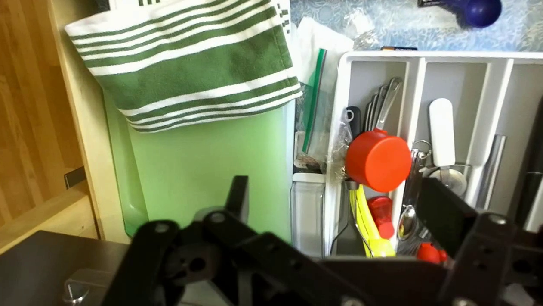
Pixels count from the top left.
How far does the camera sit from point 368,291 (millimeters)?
The depth is 83 mm.
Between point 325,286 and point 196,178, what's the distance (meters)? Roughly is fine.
It's about 0.52 m.
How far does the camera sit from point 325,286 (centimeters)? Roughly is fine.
It's about 7 cm away.
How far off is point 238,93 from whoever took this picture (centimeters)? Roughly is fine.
Looks like 43 cm.
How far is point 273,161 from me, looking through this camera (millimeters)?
Somewhere near 531 mm.
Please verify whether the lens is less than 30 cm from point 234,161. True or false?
false
